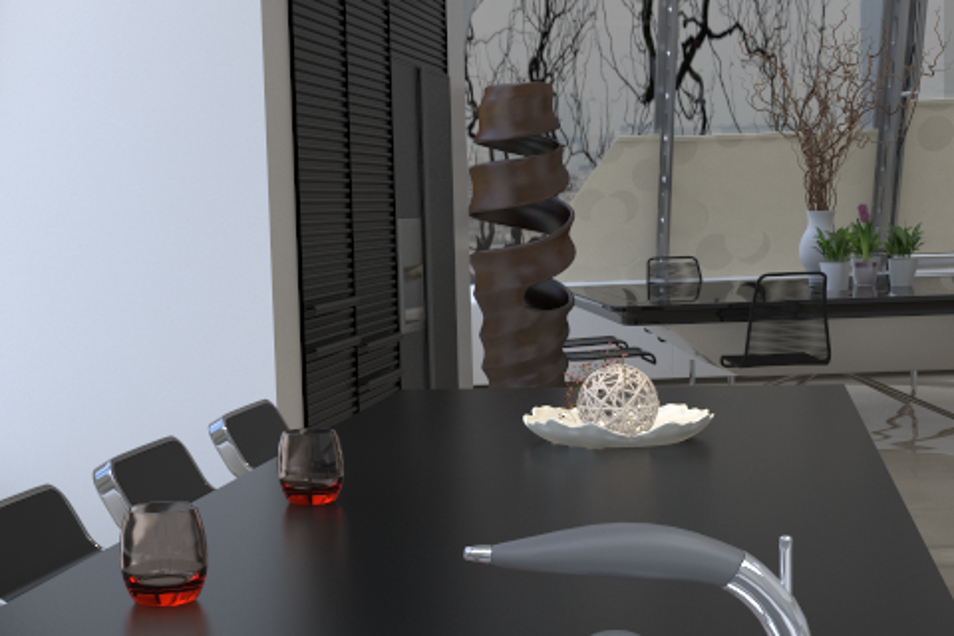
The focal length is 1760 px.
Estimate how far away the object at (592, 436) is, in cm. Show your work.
Edges: (523, 422), (710, 419)
Real size ≈ 33.5 cm
Size in the image = √((710 - 523)² + (422 - 419)²) = 187 px
Distance = focal length · real size / size in the image = 1760 · 33.5 / 187 = 315.3 cm
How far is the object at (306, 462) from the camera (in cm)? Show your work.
Edges: (310, 428), (310, 505)
Real size ≈ 11.3 cm
Size in the image = 505 - 428 = 77 px
Distance = focal length · real size / size in the image = 1760 · 11.3 / 77 = 258.3 cm
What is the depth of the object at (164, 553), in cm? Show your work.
Edges: (164, 501), (164, 605)
Real size ≈ 11.5 cm
Size in the image = 605 - 501 = 104 px
Distance = focal length · real size / size in the image = 1760 · 11.5 / 104 = 194.6 cm
